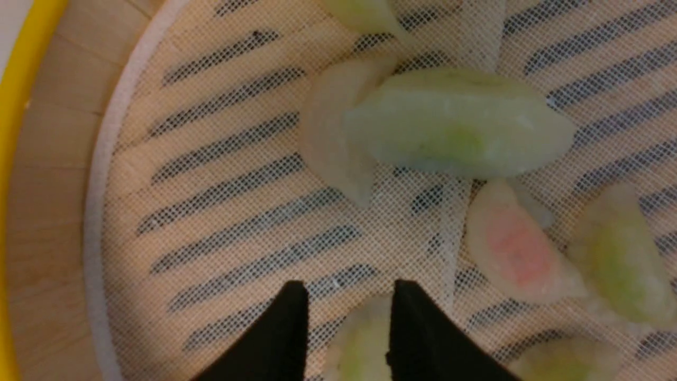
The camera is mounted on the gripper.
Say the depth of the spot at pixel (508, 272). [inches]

roughly 5.3 in

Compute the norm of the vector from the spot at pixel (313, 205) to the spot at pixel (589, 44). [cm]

roughly 9.7 cm

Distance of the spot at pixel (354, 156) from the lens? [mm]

roughly 136 mm

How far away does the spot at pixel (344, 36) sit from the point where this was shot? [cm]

roughly 14.2 cm

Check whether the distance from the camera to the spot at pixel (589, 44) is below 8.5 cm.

no

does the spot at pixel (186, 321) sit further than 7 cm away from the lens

yes

